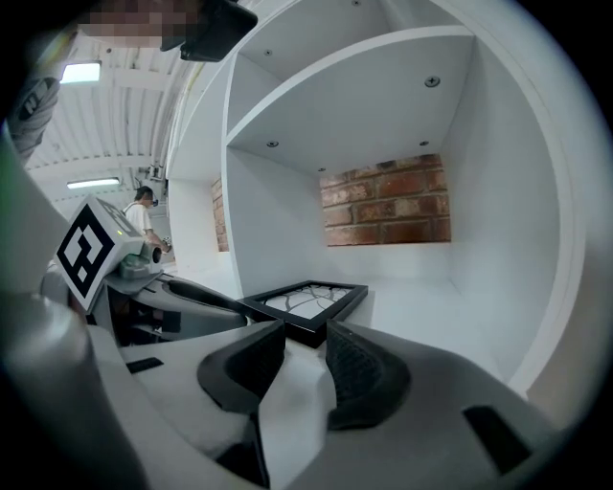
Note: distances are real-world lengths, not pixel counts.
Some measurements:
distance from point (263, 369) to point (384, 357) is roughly 3 inches
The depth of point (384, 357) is 2 inches.
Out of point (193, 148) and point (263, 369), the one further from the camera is point (193, 148).
